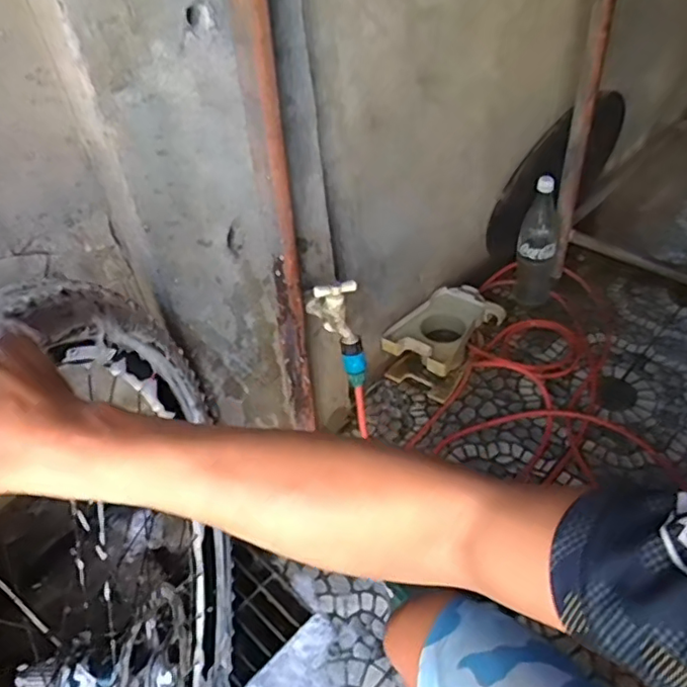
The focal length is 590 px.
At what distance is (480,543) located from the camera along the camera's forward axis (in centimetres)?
33.1

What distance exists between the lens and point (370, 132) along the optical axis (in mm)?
989

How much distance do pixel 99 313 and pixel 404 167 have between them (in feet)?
2.307

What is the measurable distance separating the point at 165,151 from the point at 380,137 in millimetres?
467

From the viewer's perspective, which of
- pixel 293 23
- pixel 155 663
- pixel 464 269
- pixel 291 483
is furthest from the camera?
pixel 464 269

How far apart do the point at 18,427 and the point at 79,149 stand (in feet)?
1.557

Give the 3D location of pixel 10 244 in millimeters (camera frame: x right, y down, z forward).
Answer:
(-370, -110, 653)

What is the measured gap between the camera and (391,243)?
1139 mm

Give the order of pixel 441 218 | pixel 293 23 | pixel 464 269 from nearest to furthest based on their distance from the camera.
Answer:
1. pixel 293 23
2. pixel 441 218
3. pixel 464 269

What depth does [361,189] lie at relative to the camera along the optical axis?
40.21 inches

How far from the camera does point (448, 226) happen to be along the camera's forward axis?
125.9 centimetres

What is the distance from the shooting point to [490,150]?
120.1 cm

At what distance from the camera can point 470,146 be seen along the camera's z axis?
1171mm

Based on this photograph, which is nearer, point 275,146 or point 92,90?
point 92,90

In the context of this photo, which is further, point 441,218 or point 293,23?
point 441,218

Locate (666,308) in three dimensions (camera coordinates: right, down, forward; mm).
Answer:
(752, -83, 1369)

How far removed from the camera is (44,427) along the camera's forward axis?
29.3 cm

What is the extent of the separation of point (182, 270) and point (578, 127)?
3.055 feet

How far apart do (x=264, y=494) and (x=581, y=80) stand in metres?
1.121

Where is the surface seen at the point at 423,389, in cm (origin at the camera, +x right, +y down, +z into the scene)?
(17.3, 9.8, 127.0)

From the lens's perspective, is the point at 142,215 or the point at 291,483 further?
the point at 142,215

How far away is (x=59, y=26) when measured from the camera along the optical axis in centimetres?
54.5

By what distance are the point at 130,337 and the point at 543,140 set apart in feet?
3.266
